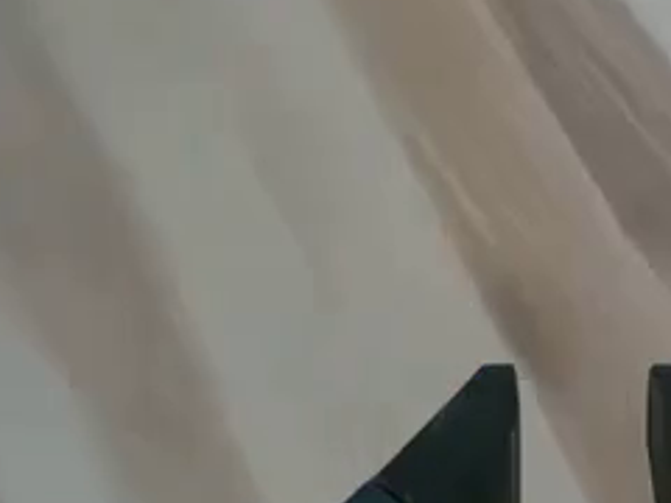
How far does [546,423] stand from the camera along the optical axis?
0.241 m

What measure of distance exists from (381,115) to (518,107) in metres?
0.045

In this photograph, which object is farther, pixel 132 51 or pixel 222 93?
pixel 132 51

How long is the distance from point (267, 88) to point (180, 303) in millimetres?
77

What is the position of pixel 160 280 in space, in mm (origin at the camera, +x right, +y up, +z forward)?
(-56, -10, 315)

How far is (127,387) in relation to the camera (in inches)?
12.33

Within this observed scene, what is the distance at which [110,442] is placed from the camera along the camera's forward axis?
12.27 inches

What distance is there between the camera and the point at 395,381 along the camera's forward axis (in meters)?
0.266

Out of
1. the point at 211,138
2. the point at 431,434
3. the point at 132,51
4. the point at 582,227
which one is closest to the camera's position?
the point at 431,434

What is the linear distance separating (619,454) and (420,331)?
6.7 centimetres

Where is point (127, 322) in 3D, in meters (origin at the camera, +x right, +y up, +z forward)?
(-0.067, -0.024, 0.318)

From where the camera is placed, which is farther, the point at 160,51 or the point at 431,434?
the point at 160,51

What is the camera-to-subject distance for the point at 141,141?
0.332 metres

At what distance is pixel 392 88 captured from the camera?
0.287 meters

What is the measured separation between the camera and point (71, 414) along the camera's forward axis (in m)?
0.322

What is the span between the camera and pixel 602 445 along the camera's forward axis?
233mm

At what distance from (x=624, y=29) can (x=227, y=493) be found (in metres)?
0.183

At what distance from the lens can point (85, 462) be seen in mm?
315

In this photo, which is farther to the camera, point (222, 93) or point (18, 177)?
point (18, 177)

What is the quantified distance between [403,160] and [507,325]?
6.2 centimetres

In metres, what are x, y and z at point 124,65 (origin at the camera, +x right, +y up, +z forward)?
(-0.074, 0.067, 0.344)

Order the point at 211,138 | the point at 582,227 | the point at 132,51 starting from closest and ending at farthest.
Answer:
1. the point at 582,227
2. the point at 211,138
3. the point at 132,51

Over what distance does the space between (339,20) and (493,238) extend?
0.094 metres
